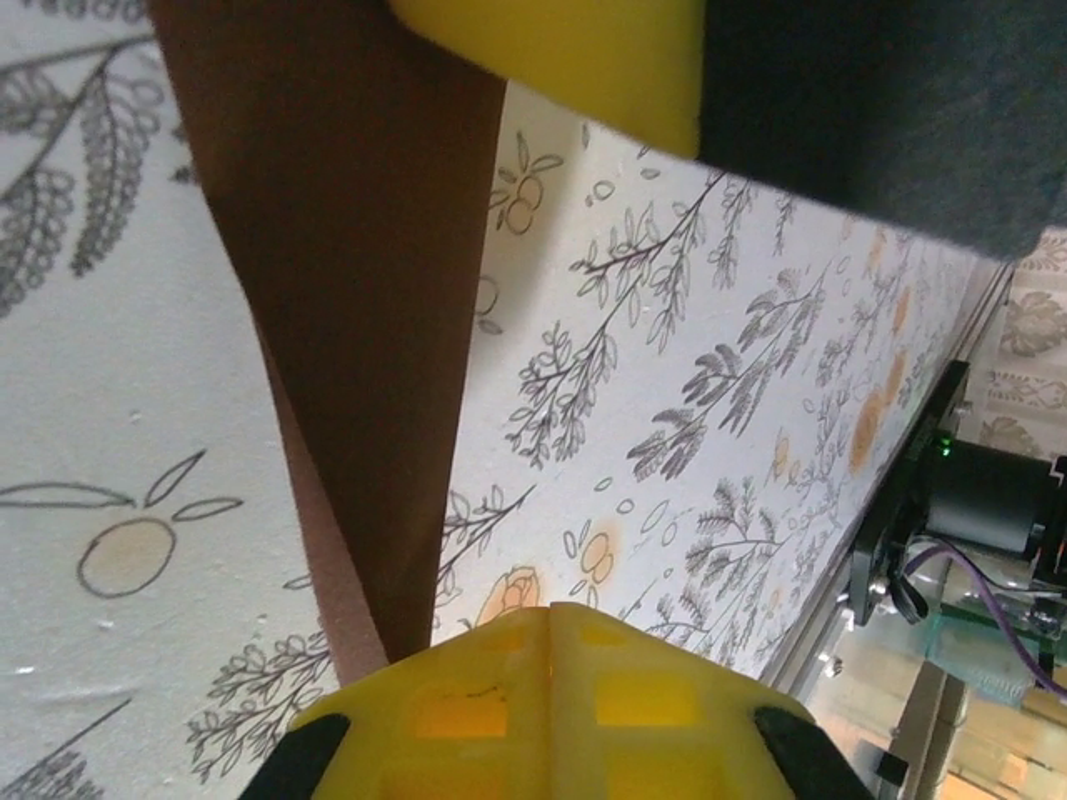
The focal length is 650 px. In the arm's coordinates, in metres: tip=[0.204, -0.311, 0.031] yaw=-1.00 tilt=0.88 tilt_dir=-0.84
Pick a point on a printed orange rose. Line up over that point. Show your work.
Printed orange rose: at (517, 590)
Going straight down, the gripper lands at: (468, 593)
Offset right in the image: about 0.011 m
Offset up in the image: about -0.006 m
Image right, in the arm's axes = (cos(yaw), sin(yaw)) = (cos(-1.00), sin(-1.00)) = (0.540, -0.841)
Image up, in the arm's axes = (-sin(yaw), cos(yaw)) = (0.841, 0.540)
Move = offset right * image right + offset up * image up = 0.011 * (0.540, -0.841) + (-0.006) * (0.841, 0.540) = (0.001, -0.012) m
Goal = tip + move = (0.204, -0.311) + (0.001, -0.012) = (0.205, -0.323) m
Length of the move = sqrt(0.001^2 + (-0.012)^2) = 0.012 m
Lined up before the move (within 0.02 m)? 0.012 < 0.02, so yes
